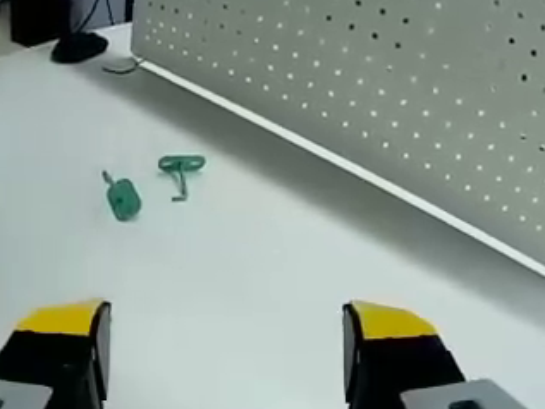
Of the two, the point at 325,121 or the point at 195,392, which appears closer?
the point at 195,392

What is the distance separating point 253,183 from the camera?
0.357m

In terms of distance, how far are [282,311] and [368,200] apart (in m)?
0.173

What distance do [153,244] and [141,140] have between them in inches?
5.66

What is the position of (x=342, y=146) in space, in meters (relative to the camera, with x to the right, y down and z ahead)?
(0.080, -0.063, 0.402)

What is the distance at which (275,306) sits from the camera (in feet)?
0.854

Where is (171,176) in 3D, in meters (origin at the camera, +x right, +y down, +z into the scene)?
(-0.095, -0.026, 0.334)

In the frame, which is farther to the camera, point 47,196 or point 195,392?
point 47,196

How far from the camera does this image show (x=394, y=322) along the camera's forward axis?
9.6cm

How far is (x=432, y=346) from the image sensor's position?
8.3 cm

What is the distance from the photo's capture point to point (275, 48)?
378 millimetres

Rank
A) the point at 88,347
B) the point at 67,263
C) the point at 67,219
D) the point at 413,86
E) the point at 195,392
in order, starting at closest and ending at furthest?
the point at 88,347 < the point at 195,392 < the point at 67,263 < the point at 67,219 < the point at 413,86

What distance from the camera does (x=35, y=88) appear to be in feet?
1.267

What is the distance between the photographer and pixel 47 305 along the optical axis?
0.677 feet

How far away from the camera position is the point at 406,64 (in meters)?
0.318

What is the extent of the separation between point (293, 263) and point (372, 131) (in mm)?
172

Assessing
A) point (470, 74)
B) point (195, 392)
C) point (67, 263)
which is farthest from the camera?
point (470, 74)

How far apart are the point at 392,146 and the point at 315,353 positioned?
231 mm

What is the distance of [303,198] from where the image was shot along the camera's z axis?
35.7cm

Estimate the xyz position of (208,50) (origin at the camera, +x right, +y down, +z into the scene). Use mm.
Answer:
(-78, -192, 421)

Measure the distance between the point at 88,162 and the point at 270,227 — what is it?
18.4 cm

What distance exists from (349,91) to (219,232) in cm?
19.9
